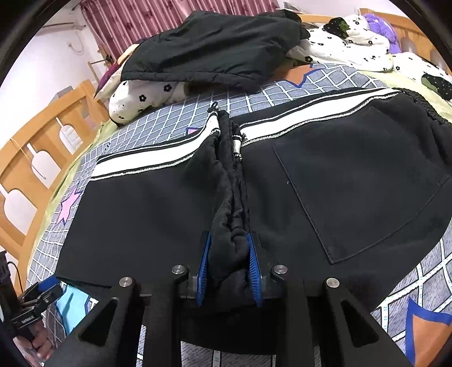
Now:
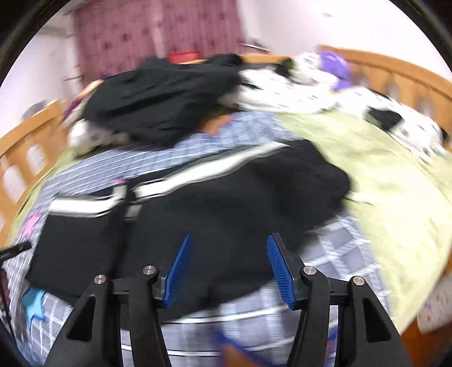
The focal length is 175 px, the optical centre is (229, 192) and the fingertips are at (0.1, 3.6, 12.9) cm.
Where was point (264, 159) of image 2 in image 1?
[385, 100]
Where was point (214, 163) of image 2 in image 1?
[333, 102]
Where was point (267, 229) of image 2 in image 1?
[420, 175]
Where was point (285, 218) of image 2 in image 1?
[436, 164]
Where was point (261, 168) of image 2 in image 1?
[389, 107]
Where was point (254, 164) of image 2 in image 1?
[378, 104]
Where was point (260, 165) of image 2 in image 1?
[385, 105]
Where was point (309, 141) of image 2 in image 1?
[412, 91]
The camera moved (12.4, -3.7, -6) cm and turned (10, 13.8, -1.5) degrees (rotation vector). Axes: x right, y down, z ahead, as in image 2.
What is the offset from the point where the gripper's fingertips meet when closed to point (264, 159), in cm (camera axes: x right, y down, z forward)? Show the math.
Same point in image 1: (385, 100)
Lens distortion: too large to triangulate
Depth by eye ≈ 25.5 cm
Right of the camera ≈ 5.2 cm
Down from the camera ≈ -5.0 cm
From the fingertips = (right, down, depth) - fingertips = (5.2, -5.0, 25.5) - (0.1, 3.6, 12.9) = (5.1, -8.6, 12.6) cm
If I closed now, would that point be between the fingertips? no
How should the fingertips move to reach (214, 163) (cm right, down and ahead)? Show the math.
Same point in image 1: (333, 102)
Lens distortion: too large to triangulate
Depth by eye ≈ 29.9 cm
Right of the camera = (x - centre x) × depth / focal length = (214 - 229) × 29.9 / 175 = -2.6 cm
Down from the camera = (y - centre y) × depth / focal length = (163 - 192) × 29.9 / 175 = -5.0 cm
From the fingertips = (right, down, depth) - fingertips = (-2.6, -5.0, 29.9) - (0.1, 3.6, 12.9) = (-2.7, -8.6, 17.0) cm
If I closed now, would that point be between the fingertips? no
